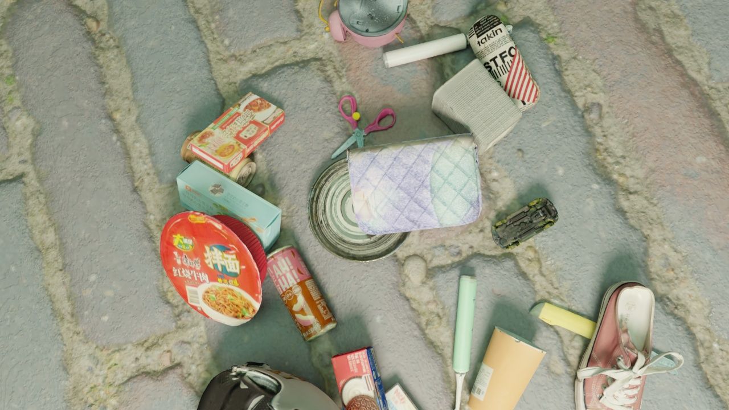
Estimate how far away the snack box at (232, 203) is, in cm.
84.0
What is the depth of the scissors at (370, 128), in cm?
87.8
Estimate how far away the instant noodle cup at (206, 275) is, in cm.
80.6
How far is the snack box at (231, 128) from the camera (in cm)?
85.9
